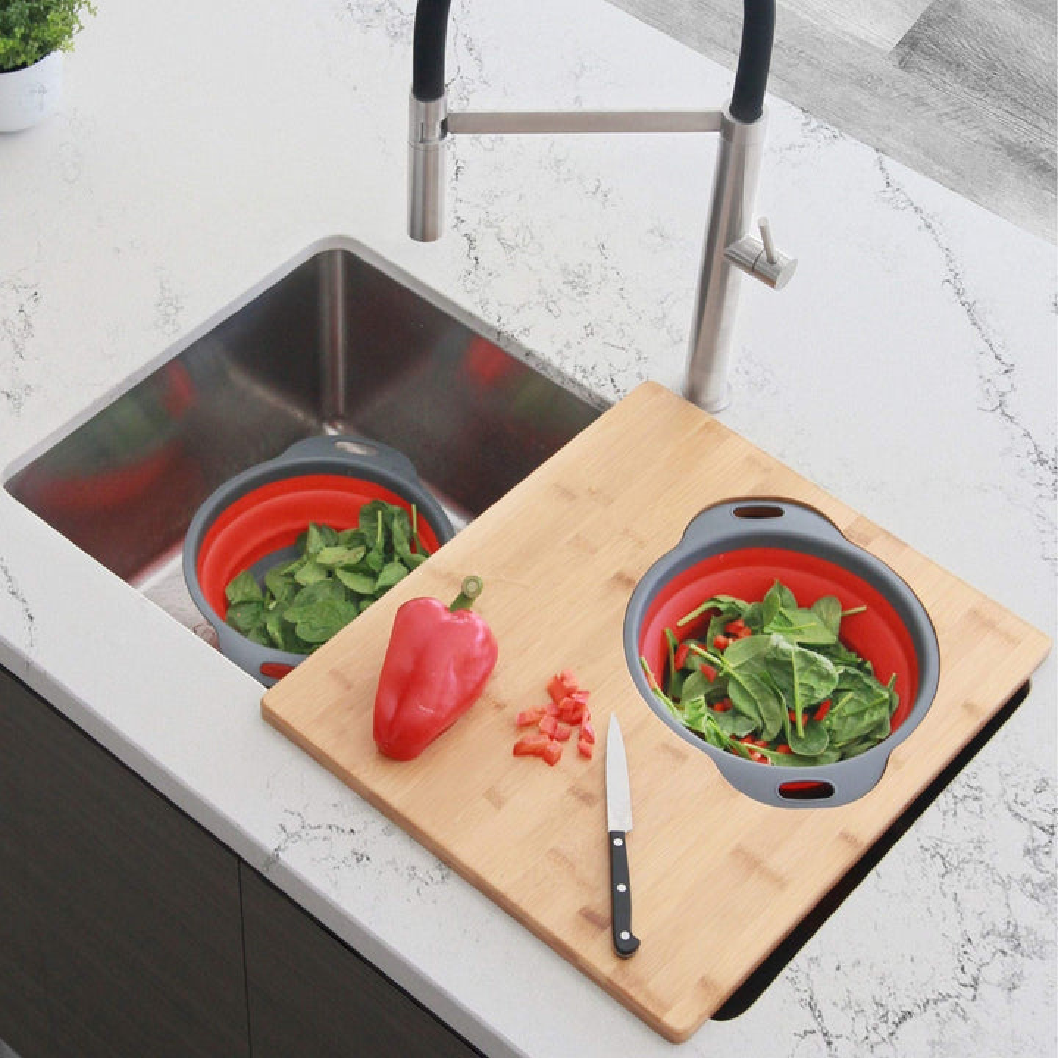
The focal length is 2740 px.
Width-wise, the bamboo cutting board comes in at 1.5 ft.
Taking the baby spinach pile seen at (775, 681) and the red bell pepper seen at (431, 670) at their real sizes, the bigger is the baby spinach pile.
In the real scene, the diced red pepper seen at (557, 722) and the bamboo cutting board seen at (679, 794) are separated by 0.4 ft, point to point.
The overall length of the paring knife works out to 0.6 ft.
The real-world width of the baby spinach pile seen at (775, 681) is close to 0.4 ft.
The segment joining the baby spinach pile seen at (775, 681) and the paring knife seen at (619, 841) has a length of 0.8 ft.
